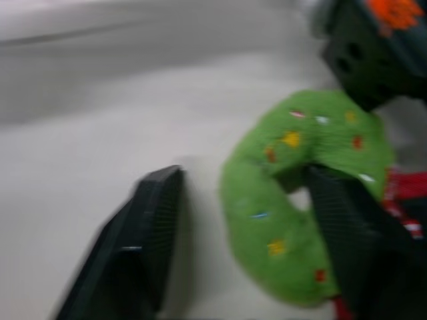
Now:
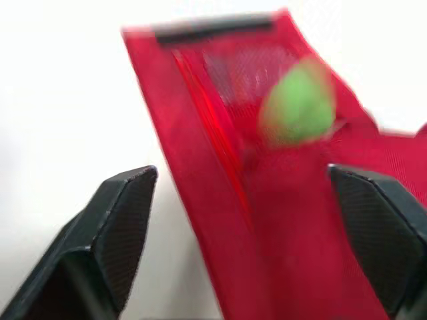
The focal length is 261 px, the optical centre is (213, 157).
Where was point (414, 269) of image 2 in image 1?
on the gripper
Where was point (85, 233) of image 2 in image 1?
on the gripper
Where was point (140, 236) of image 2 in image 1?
on the gripper
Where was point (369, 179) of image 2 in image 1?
on the gripper
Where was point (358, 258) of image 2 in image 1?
on the gripper
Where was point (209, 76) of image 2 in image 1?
out of view
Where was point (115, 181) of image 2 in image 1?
on the gripper
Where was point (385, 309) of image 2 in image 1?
on the gripper
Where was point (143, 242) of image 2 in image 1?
on the gripper
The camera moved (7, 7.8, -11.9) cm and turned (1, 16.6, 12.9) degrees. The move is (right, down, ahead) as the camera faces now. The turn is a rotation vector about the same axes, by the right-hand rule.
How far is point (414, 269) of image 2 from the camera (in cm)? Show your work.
Same point in image 1: it moves with the camera, so can't triangulate
Estimated depth ≈ 5.8 cm
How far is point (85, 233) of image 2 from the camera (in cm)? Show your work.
Same point in image 1: it moves with the camera, so can't triangulate
Estimated depth ≈ 5.8 cm
